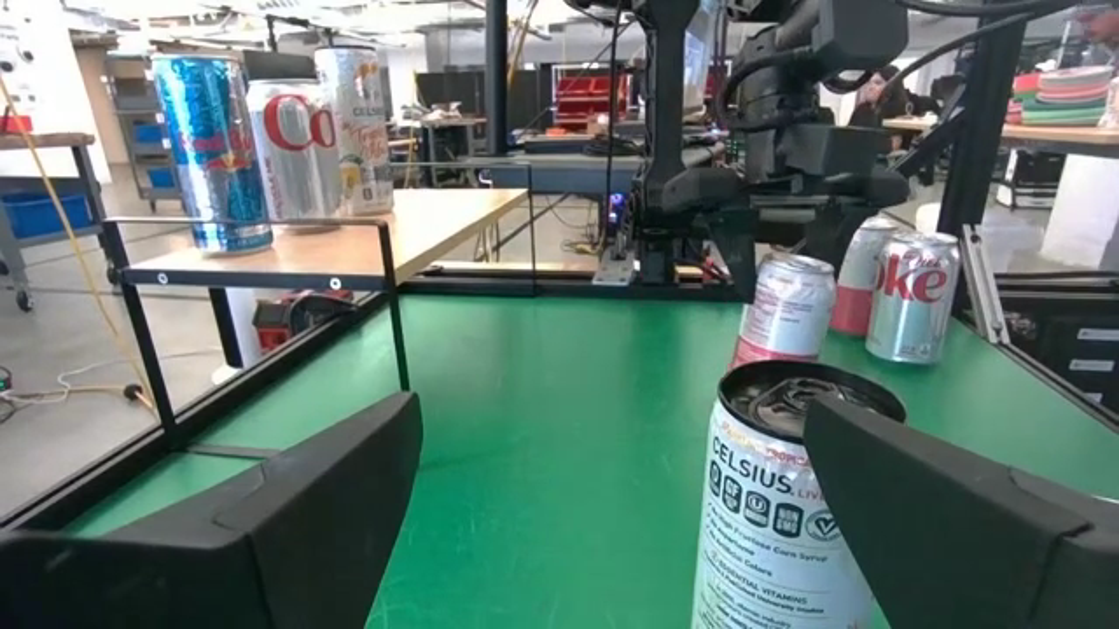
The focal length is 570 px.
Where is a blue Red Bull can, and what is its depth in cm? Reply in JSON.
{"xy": [200, 81], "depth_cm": 36.1}
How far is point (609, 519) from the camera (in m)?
0.352
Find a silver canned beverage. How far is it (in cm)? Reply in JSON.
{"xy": [347, 67], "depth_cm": 48.2}
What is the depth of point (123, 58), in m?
4.558
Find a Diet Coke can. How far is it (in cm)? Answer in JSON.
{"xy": [918, 259], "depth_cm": 51.7}
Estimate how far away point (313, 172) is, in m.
0.473
